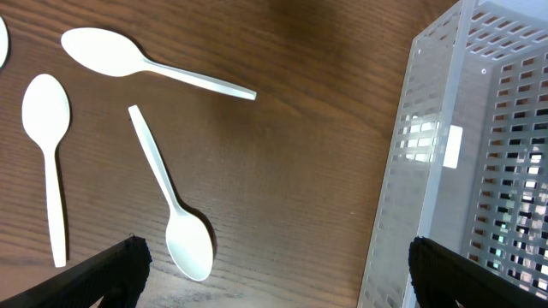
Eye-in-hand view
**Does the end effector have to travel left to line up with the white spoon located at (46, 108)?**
yes

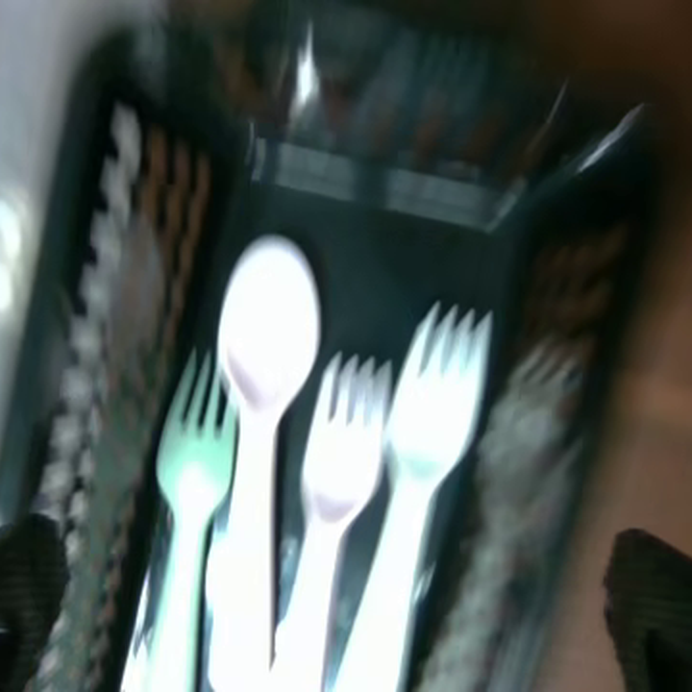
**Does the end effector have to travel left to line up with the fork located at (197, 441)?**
yes

